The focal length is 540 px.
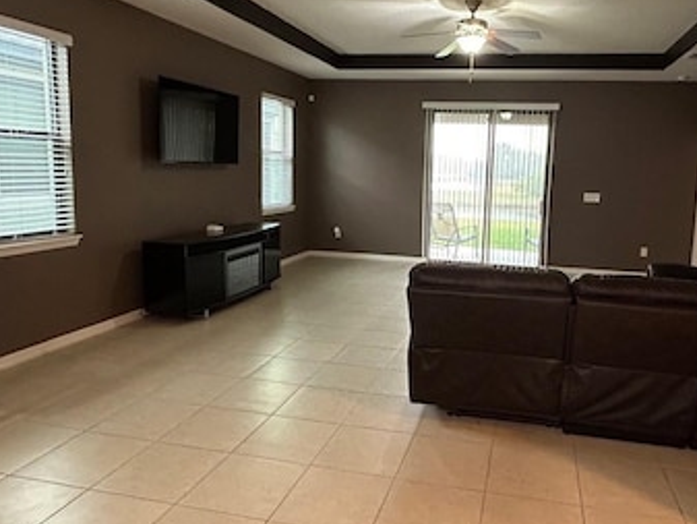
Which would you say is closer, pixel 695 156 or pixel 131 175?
pixel 131 175

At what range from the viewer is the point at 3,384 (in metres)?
3.66

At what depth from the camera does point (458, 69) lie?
261 inches

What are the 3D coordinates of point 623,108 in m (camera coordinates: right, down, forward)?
(3.60, -2.00, 6.46)

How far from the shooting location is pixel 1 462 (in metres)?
2.77

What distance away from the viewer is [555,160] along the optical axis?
6843 millimetres

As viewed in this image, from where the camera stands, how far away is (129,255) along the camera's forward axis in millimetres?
4876

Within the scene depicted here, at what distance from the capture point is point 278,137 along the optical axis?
7.23 metres

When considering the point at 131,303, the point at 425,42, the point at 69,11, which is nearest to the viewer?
the point at 69,11

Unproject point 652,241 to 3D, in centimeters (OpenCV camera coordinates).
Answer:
(404, -28, 658)

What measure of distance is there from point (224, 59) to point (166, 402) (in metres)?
3.87

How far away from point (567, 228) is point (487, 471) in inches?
207

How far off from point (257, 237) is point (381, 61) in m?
2.81

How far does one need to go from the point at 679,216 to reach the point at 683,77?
1.74 meters

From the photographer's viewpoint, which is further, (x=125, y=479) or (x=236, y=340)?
(x=236, y=340)

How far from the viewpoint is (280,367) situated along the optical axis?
3.83 m

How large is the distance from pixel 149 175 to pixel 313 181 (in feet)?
11.2

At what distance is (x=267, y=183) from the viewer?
23.2ft

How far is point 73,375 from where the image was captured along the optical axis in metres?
3.77

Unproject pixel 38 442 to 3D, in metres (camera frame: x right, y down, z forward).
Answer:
(-1.47, 0.87, 2.95)

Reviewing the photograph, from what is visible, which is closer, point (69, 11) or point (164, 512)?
point (164, 512)

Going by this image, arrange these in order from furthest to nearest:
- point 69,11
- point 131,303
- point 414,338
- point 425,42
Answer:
point 425,42 → point 131,303 → point 69,11 → point 414,338

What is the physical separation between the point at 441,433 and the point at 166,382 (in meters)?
1.80
